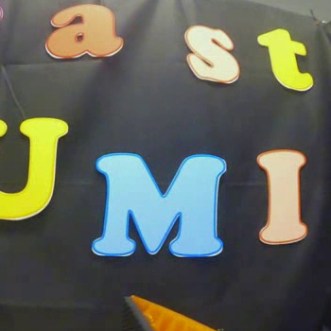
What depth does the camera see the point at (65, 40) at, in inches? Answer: roughly 31.6 in
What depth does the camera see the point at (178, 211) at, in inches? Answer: roughly 31.2 in
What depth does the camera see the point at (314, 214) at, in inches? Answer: roughly 34.9 in
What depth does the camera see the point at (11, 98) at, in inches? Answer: roughly 29.2 in
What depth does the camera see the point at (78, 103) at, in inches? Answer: roughly 30.8 in
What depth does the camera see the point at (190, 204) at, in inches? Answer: roughly 31.6 in
